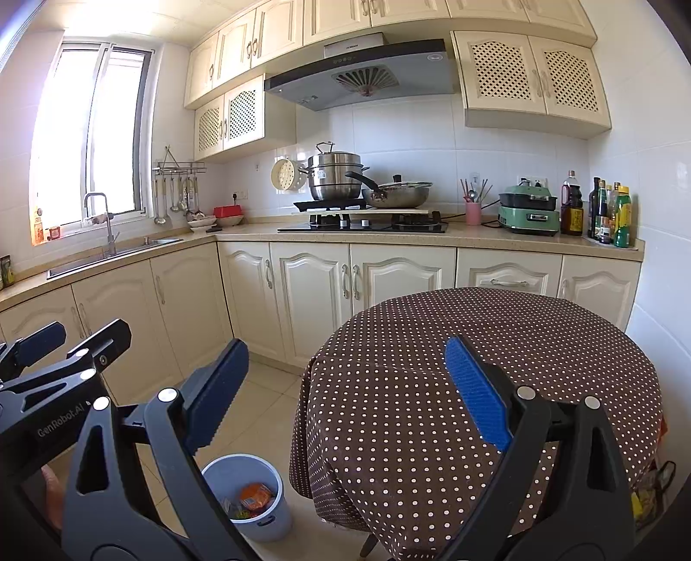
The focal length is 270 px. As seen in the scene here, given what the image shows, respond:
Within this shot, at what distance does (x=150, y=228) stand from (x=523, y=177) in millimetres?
2245

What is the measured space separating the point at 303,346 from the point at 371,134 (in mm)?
1221

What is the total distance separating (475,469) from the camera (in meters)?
0.160

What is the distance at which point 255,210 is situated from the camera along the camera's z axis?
6.216 ft

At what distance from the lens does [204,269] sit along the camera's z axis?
4.188ft

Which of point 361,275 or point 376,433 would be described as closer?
point 376,433

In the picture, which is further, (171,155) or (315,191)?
(171,155)

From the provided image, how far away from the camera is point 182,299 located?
1.154 meters

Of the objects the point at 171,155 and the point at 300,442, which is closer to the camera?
the point at 300,442

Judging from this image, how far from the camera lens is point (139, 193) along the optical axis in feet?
4.492

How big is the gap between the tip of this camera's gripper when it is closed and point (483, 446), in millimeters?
192

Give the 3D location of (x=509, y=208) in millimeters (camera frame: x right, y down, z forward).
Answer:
(637, -224, 889)

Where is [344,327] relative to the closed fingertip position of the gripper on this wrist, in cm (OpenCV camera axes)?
(-0.6, 7.0, 32.4)

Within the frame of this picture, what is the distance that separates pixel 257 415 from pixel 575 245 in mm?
1473

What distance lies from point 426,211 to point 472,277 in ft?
1.032

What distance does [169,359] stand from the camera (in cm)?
106.2

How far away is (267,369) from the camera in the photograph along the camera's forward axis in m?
1.426

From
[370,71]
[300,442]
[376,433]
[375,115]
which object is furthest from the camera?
[375,115]

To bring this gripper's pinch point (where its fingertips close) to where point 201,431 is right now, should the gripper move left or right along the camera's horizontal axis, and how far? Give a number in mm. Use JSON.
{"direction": "left", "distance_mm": 46}

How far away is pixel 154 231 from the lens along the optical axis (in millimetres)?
1426

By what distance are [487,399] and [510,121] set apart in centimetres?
135.8

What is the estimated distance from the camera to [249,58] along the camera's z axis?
1136mm

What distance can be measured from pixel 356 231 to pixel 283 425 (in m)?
0.896

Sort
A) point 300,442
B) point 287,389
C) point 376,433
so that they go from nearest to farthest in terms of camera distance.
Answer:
1. point 376,433
2. point 300,442
3. point 287,389

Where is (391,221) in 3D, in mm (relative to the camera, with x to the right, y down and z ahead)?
(207, -210, 1240)

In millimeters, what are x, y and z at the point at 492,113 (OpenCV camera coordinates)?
(636, -671, 903)

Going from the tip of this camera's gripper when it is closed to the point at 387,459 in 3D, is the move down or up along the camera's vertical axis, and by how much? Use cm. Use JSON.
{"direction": "down", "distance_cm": 13.7}
